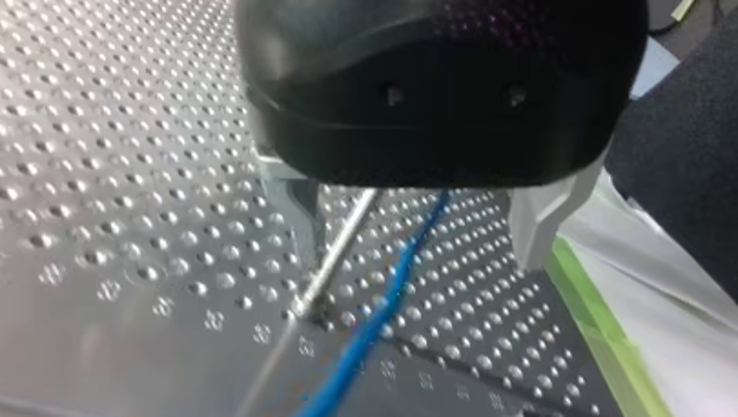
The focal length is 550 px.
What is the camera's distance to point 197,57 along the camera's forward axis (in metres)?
0.42

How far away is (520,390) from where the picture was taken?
0.927 ft

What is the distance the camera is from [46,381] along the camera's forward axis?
0.17 m

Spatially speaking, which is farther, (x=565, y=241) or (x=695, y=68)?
(x=695, y=68)

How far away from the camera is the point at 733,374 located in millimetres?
442

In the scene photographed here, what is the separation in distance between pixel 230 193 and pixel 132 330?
110 millimetres

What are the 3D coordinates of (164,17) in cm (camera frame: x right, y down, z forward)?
(-16.0, -15.0, 44.7)

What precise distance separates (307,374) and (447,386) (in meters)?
0.07

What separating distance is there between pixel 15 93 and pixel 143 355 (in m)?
0.17

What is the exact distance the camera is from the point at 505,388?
0.28 m

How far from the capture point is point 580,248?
1.605ft

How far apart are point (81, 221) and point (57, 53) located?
0.15 meters

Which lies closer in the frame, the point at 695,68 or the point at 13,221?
the point at 13,221

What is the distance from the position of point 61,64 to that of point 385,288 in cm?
22.3

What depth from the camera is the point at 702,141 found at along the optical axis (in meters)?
0.77

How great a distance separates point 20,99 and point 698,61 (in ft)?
2.84

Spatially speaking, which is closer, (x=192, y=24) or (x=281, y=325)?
(x=281, y=325)

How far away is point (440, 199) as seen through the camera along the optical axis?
1.392ft

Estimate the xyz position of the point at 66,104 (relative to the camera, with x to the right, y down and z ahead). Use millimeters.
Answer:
(-156, -53, 292)

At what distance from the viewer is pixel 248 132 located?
0.36m

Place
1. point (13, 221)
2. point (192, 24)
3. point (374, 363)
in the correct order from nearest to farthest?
point (13, 221)
point (374, 363)
point (192, 24)

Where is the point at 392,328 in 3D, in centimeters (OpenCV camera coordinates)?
(1.2, 6.0, 27.3)

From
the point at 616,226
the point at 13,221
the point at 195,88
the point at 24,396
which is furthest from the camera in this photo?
the point at 616,226
